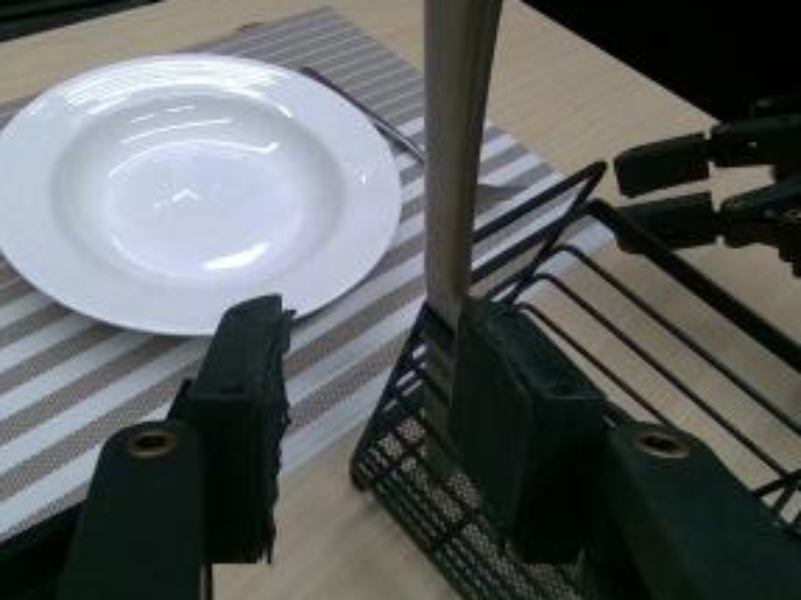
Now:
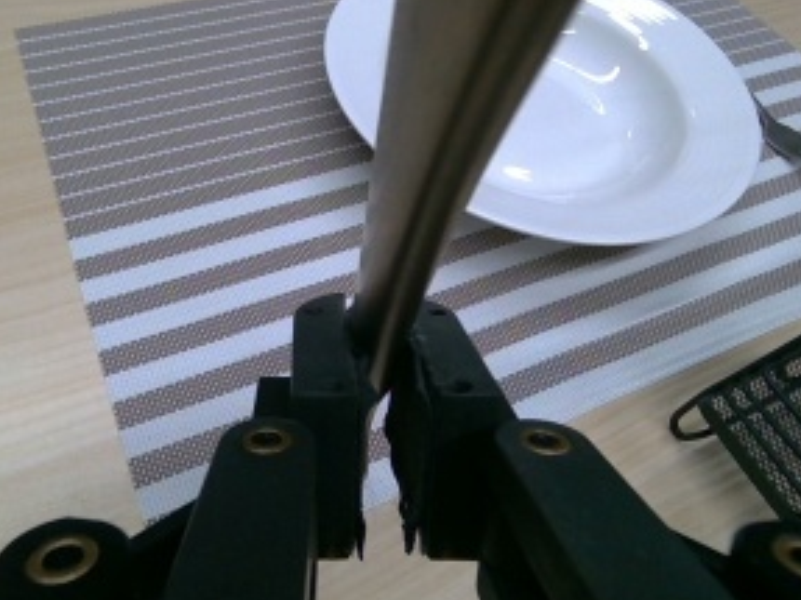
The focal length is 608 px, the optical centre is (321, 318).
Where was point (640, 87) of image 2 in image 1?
[310, 162]
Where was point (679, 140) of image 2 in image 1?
[339, 209]
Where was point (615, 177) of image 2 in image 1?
[291, 251]
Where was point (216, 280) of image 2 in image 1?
out of view
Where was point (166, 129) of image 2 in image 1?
out of view
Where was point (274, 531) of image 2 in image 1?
on the gripper
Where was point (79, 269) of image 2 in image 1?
out of view
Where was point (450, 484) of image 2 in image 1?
on the gripper
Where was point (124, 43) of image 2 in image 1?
out of view
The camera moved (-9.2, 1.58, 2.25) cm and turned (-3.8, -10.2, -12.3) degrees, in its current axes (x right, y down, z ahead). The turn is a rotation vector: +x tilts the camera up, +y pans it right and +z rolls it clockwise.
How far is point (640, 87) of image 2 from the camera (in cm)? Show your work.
In image 1: (310, 162)
Lens distortion: small
Corrected for the turn = (310, 162) rotated by (3.8, 10.2, 12.3) degrees = (459, 128)
Shift in x = 459 - 640 = -181 px
Pixels from centre = 459 - 321 = 138 px
Depth = (focal length * move right - pixels from centre * move ahead) / shift = (608 * (-9.2) - 138 * 2.25) / (-181) = (-5593.6 - 310.5) / (-181) = -5904.1 / (-181) = 32.6 cm
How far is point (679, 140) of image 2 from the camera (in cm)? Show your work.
In image 1: (339, 209)
Lens distortion: small
Corrected for the turn = (339, 209) rotated by (3.8, 10.2, 12.3) degrees = (478, 182)
Shift in x = 478 - 679 = -201 px
Pixels from centre = 478 - 321 = 157 px
Depth = (focal length * move right - pixels from centre * move ahead) / shift = (608 * (-9.2) - 157 * 2.25) / (-201) = (-5593.6 - 353.25) / (-201) = -5946.85 / (-201) = 29.6 cm
